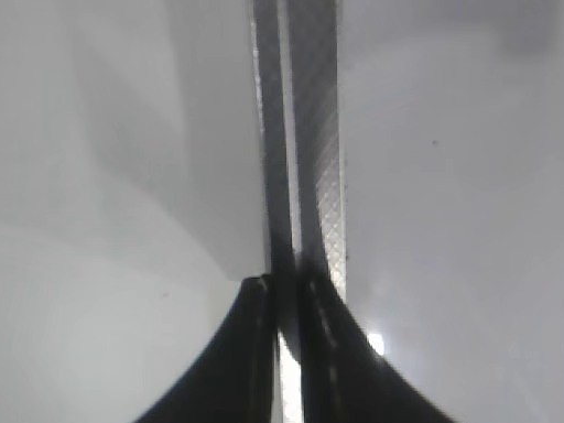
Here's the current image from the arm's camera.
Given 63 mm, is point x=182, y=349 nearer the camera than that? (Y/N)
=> N.
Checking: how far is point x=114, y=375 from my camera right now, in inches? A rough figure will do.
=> 5 in.
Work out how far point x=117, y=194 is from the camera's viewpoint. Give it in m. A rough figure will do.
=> 0.12 m.
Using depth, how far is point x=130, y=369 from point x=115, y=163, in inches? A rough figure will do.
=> 2 in.
